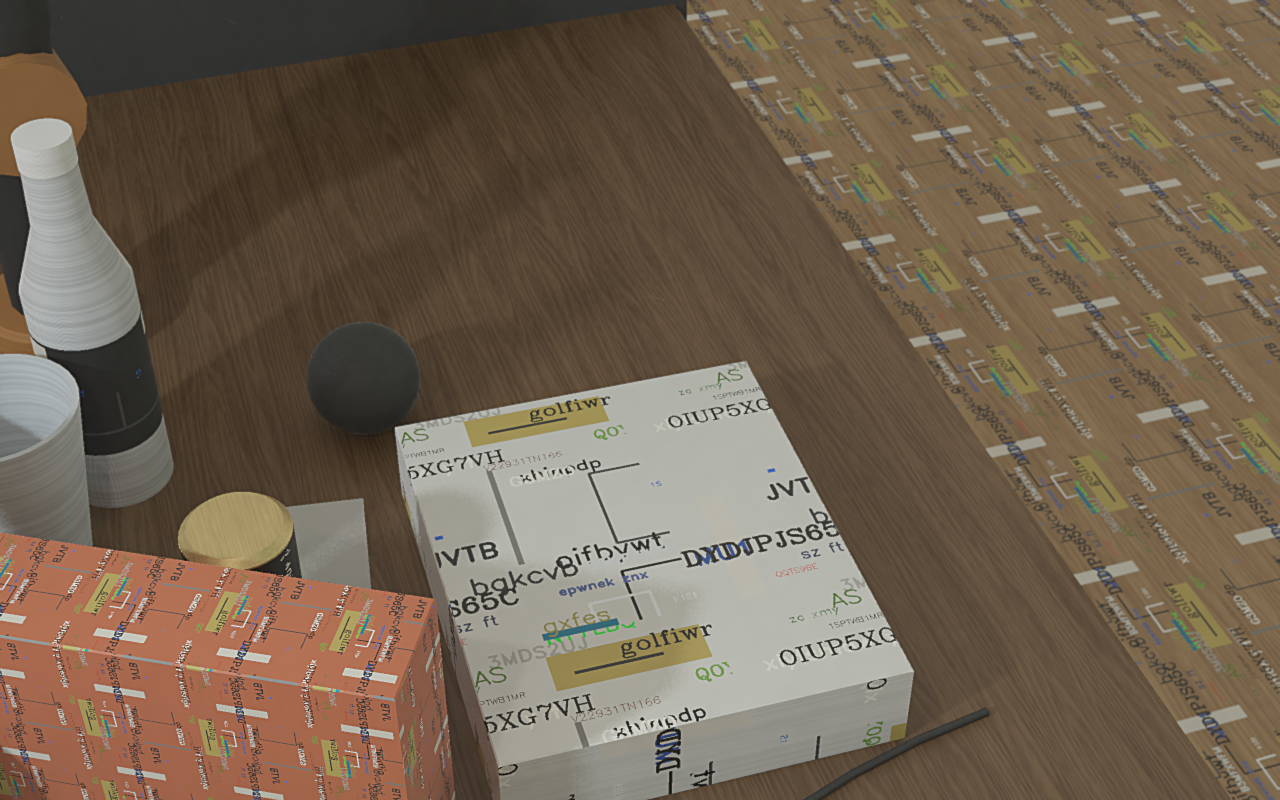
A string stretched from the bottle near (89, 321) to the ball near (363, 378) would measure 16.1 centimeters.
In this image, the depth of the ball near (363, 378) is roughly 109.0 centimeters.
The bottle near (89, 321) has a depth from the camera of 100.3 centimeters.
Looking through the camera, the box near (645, 591) is about 96.5 centimeters away.
The z-distance from the camera to pixel (925, 494) is 109.6 centimeters.
